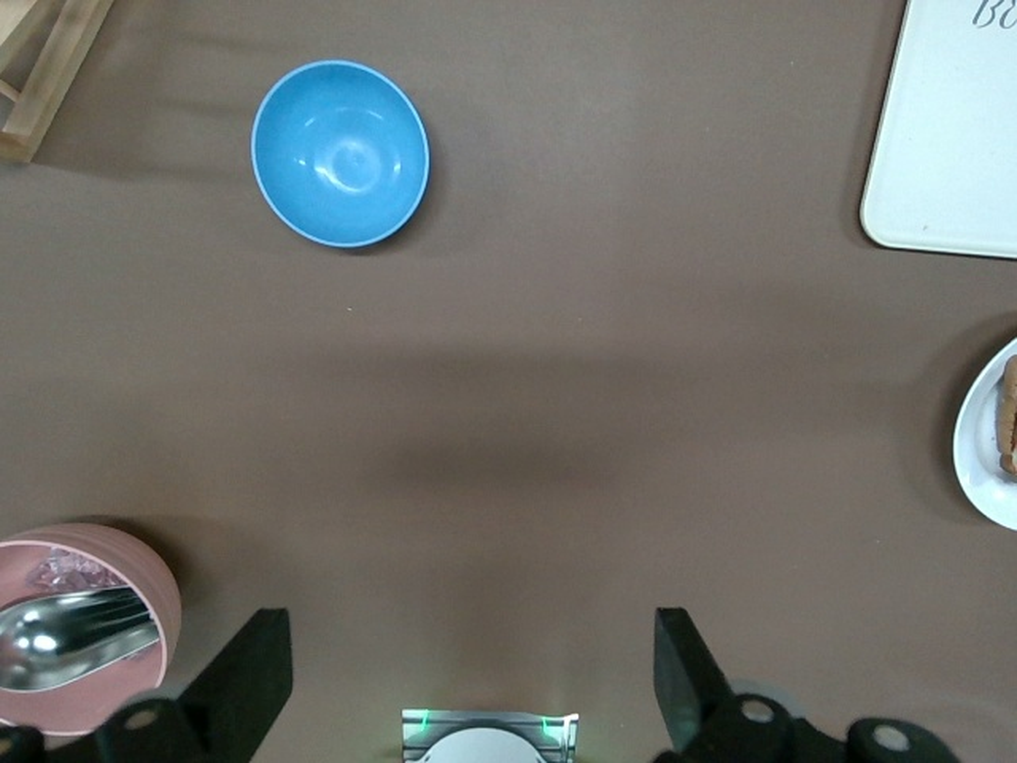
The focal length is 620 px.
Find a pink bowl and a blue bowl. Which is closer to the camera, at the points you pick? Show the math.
Pink bowl: pixel (72, 708), depth ~ 56.2 cm
Blue bowl: pixel (340, 158), depth ~ 50.1 cm
Comparison: 50.1 < 56.2
Answer: blue bowl
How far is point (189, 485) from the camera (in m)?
0.59
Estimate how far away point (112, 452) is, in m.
0.58
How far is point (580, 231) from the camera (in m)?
0.53
